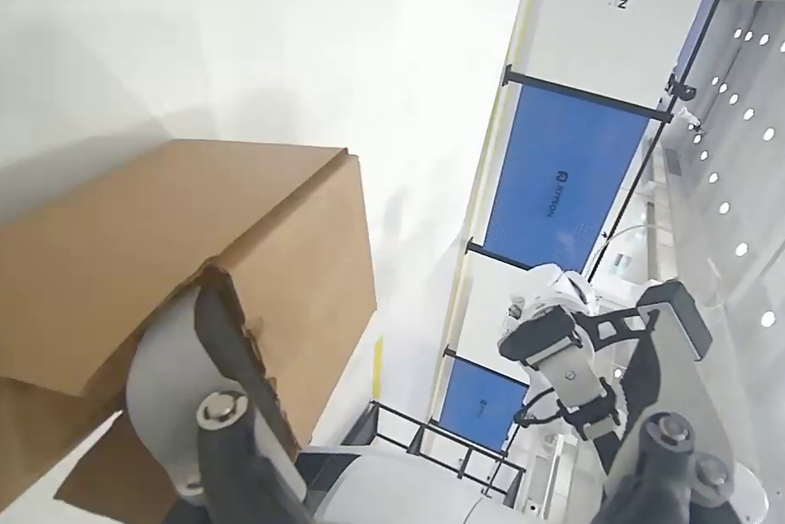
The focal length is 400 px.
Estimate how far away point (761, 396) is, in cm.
509.5
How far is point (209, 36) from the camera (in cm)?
15.9
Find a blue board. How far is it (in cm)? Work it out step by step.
Pixel: (571, 151)
Opposite edges: (502, 167), (614, 198)
Span in pixels = √((614 - 502)² + (198 - 167)²) = 116 px
True span ≈ 89.5 cm
Depth = focal length · true span / span in pixels = 400 · 89.5 / 116 = 308.6 cm
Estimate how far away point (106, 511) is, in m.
0.112
